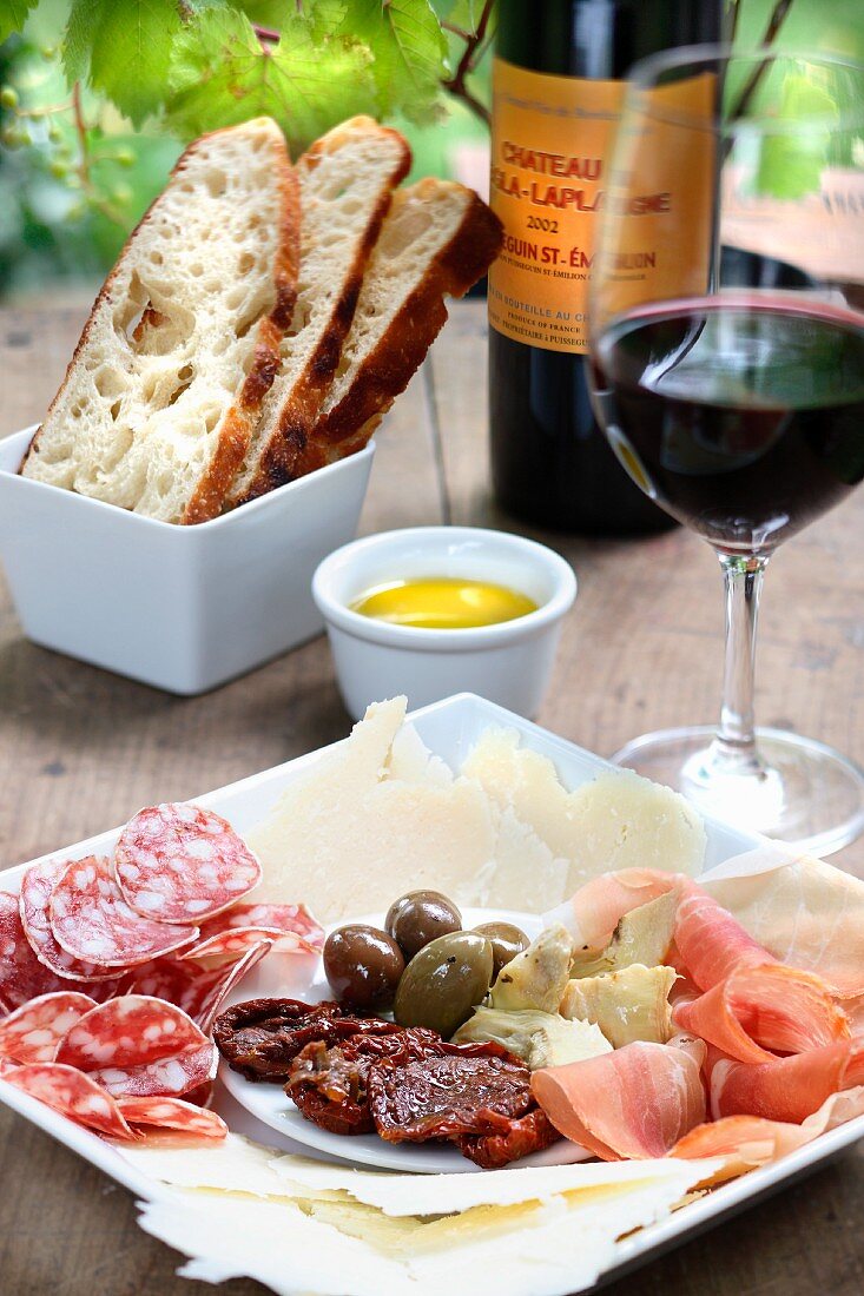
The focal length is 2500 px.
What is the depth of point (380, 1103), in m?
0.588
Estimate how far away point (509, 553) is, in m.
0.832
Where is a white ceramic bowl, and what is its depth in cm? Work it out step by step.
Position in the image: (446, 650)
Endpoints: (325, 620), (562, 617)
Apparent size = √((562 - 325)² + (620 - 617)²) = 237 px
Actual size ≈ 7.5 cm
Depth = focal length × actual size / apparent size = 2500 × 7.5 / 237 = 79.1 cm
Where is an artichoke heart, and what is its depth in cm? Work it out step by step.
Position in the image: (534, 1036)
Endpoints: (460, 1026), (611, 1047)
Apparent size = √((611 - 460)² + (1047 - 1026)²) = 152 px
Actual size ≈ 3.7 cm
Depth = focal length × actual size / apparent size = 2500 × 3.7 / 152 = 60.9 cm
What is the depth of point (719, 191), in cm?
64.0
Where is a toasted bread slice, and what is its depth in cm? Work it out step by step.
Position in the image: (180, 336)
Endpoints: (114, 503), (270, 121)
Apparent size = √((270 - 114)² + (503 - 121)²) = 413 px
Actual size ≈ 14.2 cm
Depth = focal length × actual size / apparent size = 2500 × 14.2 / 413 = 86.0 cm
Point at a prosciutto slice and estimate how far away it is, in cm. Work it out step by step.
Position in the image: (627, 1098)
Endpoints: (543, 1110), (704, 1089)
Apparent size = √((704 - 543)² + (1110 - 1089)²) = 162 px
Actual size ≈ 3.8 cm
Depth = focal length × actual size / apparent size = 2500 × 3.8 / 162 = 58.6 cm
